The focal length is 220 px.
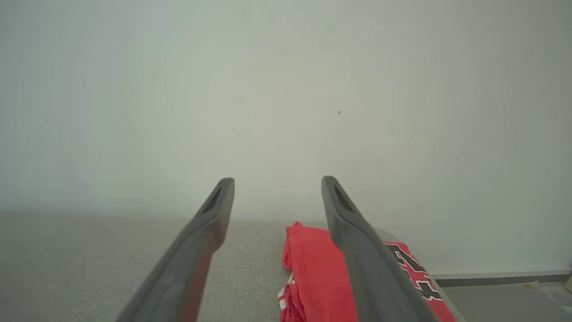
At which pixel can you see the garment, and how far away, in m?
[313,268], 0.290 m

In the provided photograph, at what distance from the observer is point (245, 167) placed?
0.543 metres

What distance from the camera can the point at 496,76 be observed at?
47.4cm

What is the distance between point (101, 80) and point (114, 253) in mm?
392

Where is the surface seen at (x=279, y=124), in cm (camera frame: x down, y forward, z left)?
(-12.4, 50.8, 1.8)

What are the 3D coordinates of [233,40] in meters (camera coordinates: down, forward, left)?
(-0.285, 0.450, 0.113)

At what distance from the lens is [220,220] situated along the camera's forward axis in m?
0.090

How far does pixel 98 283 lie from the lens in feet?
0.915

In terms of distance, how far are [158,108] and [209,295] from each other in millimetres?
425

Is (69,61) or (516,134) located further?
(516,134)

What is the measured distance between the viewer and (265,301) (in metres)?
0.277

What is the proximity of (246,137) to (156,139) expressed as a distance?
0.216 metres

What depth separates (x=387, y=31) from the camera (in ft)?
1.465

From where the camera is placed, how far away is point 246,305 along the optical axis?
269 mm

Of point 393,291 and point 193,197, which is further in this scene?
point 193,197

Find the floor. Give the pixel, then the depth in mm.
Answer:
(505, 299), 689 mm

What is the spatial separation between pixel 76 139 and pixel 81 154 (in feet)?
0.130

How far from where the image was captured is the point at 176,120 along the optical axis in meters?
0.503

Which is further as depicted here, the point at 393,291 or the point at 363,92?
the point at 363,92
